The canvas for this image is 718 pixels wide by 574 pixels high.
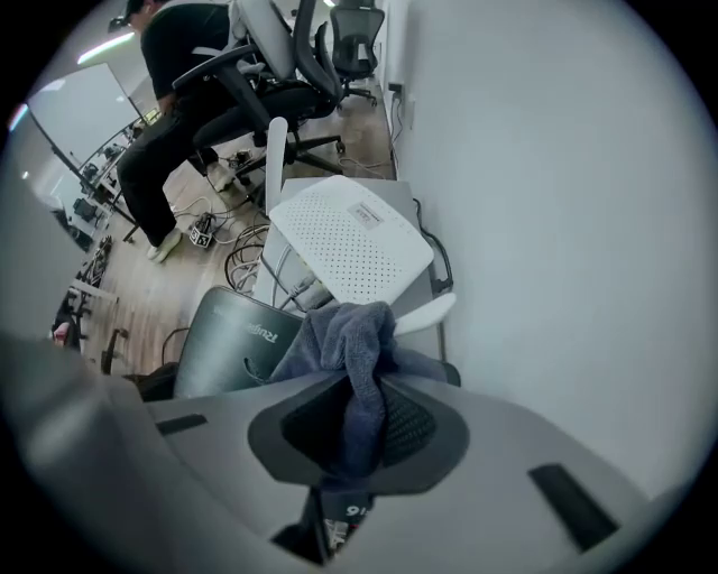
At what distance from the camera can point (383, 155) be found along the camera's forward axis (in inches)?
36.32

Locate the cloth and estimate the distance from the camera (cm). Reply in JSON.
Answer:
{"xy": [343, 335], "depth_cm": 9.7}

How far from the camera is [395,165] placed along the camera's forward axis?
726 millimetres

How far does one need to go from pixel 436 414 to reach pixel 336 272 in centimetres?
13.6

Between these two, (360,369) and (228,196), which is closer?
(360,369)

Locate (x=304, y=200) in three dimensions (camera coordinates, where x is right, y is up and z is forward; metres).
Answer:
(-0.070, 0.106, 0.191)

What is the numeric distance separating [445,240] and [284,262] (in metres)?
0.252

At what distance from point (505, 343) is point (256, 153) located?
1.698m

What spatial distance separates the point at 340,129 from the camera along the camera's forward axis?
1.081 m

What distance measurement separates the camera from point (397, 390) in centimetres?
7.5

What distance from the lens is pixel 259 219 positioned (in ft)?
2.403

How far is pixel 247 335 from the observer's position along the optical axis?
124mm

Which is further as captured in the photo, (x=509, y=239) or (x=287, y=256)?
(x=287, y=256)

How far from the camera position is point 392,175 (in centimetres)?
83.1

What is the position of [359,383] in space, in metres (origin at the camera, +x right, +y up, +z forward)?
(-0.001, -0.055, 0.087)

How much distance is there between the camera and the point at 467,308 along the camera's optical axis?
0.199 metres

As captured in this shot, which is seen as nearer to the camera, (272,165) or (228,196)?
(272,165)

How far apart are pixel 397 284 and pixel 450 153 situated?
25.7 centimetres
